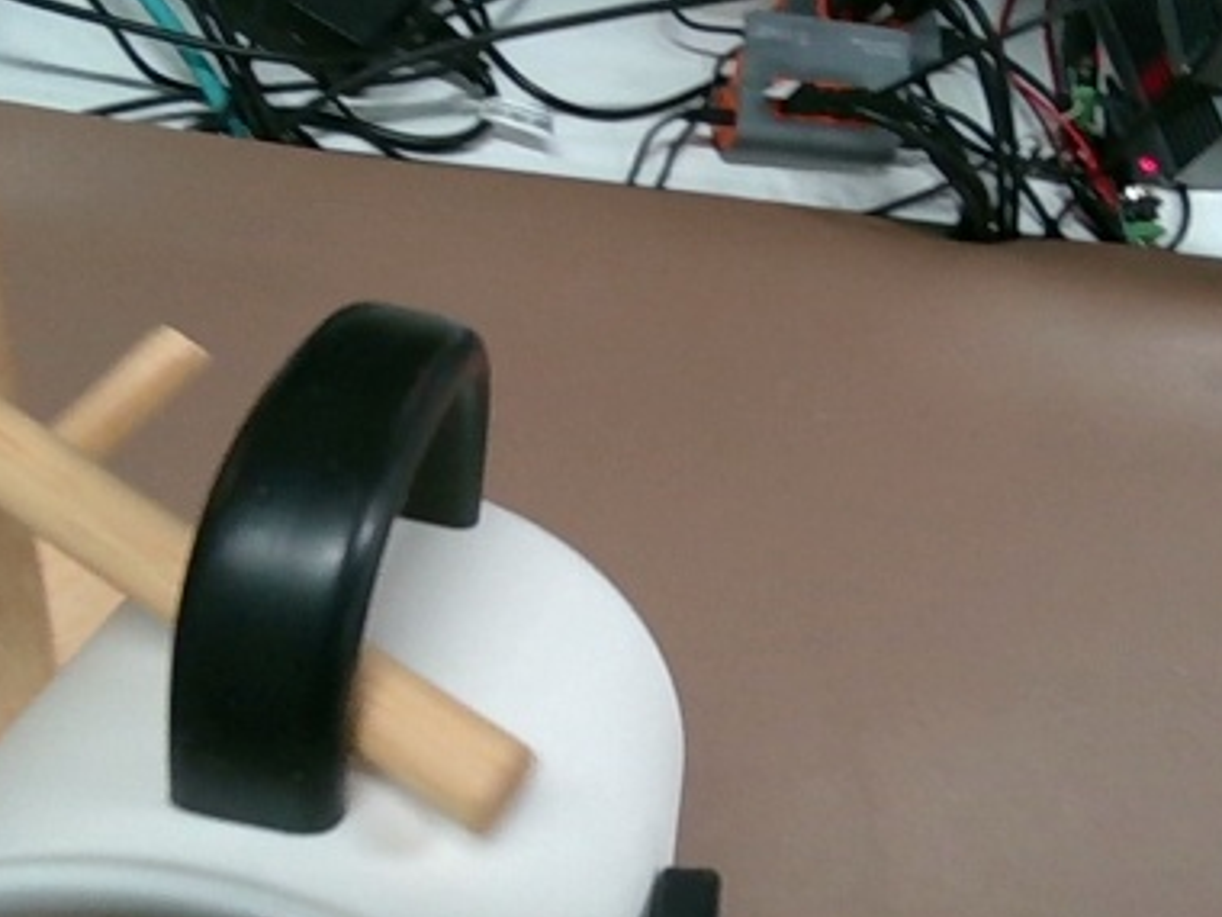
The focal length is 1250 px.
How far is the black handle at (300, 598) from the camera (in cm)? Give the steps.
Actual size: about 5.3 cm
Edges: (204, 813), (428, 317)
Size in the image = sqrt((428 - 204)^2 + (813 - 317)^2) = 544 px
Depth = focal length * actual size / size in the image = 1250 * 5.3 / 544 = 12.2 cm
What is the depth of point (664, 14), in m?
0.632
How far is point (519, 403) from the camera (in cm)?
51.4
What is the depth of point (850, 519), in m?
0.556
